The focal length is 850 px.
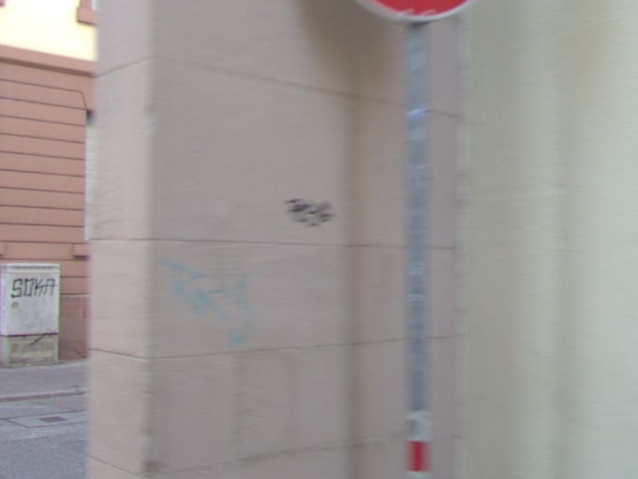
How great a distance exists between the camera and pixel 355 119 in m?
3.12

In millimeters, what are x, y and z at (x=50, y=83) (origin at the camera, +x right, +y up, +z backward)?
(-4153, 2407, -14929)

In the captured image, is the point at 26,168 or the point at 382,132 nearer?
the point at 382,132

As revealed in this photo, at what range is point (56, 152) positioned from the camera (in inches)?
592

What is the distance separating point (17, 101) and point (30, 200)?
1501 mm

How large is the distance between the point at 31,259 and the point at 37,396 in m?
3.09

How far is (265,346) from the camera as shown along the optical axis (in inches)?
674

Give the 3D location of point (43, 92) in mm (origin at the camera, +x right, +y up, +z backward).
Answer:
(-4240, 2266, -14863)

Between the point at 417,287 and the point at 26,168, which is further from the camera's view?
the point at 26,168

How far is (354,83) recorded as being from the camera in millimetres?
3119

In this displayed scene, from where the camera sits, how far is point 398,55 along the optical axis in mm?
3238

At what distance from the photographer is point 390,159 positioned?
3.22m

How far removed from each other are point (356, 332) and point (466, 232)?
0.64 m

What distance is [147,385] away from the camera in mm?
13125

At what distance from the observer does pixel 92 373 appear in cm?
1405

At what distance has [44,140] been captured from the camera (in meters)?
14.9

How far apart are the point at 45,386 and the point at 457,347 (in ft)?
34.9

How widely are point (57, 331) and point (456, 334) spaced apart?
12.4 meters

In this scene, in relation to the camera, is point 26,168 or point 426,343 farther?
point 26,168

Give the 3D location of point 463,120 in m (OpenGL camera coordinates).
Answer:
(0.58, 0.47, -3.40)

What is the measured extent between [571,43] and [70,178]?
13.0 meters
